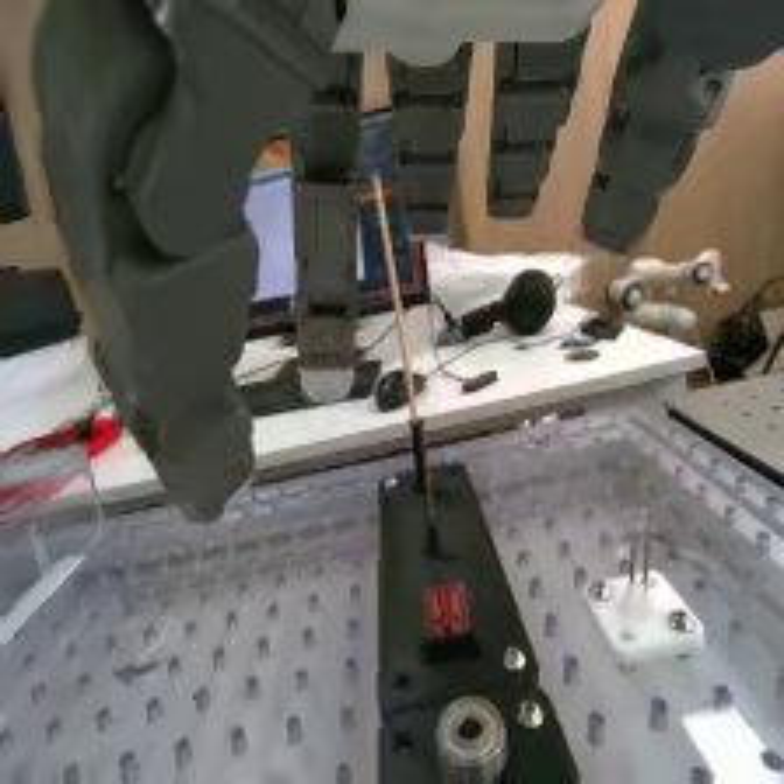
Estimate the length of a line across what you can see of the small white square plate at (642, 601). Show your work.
True size ≈ 3.7 cm
Edges: (599, 626), (669, 587)
Apparent size = sqrt((669 - 599)^2 + (626 - 587)^2) = 80 px
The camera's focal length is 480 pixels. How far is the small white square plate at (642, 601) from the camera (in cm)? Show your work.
Depth = focal length * true size / apparent size = 480 * 3.7 / 80 = 22.2 cm
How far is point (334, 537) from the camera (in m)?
0.332
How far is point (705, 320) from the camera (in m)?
2.598
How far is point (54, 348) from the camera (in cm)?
115.7
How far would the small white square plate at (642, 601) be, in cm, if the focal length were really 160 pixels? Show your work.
Depth = focal length * true size / apparent size = 160 * 3.7 / 80 = 7.4 cm
